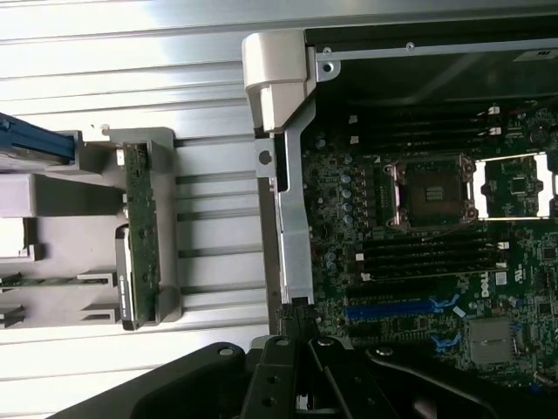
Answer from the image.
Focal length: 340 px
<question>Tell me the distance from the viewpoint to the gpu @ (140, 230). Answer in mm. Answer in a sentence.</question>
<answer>Looking through the camera, the gpu @ (140, 230) is about 305 mm away.</answer>
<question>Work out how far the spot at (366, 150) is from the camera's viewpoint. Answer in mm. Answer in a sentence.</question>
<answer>In this image, the depth of the spot at (366, 150) is roughly 351 mm.</answer>
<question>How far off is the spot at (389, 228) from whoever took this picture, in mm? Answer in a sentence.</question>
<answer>Seen from the camera, the spot at (389, 228) lies at a depth of 354 mm.</answer>
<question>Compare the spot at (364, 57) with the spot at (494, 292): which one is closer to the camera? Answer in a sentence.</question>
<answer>Comparing how far the spot at (364, 57) and the spot at (494, 292) are from the camera, the nearer is the spot at (364, 57).</answer>
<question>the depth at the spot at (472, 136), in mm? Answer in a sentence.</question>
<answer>The estimated depth of the spot at (472, 136) from the camera is 351 mm.</answer>
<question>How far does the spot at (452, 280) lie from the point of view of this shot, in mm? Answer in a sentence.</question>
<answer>Along the camera's viewing axis, the spot at (452, 280) is 357 mm out.</answer>
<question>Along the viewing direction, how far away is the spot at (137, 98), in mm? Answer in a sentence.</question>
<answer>The camera sees the spot at (137, 98) at a depth of 366 mm.</answer>
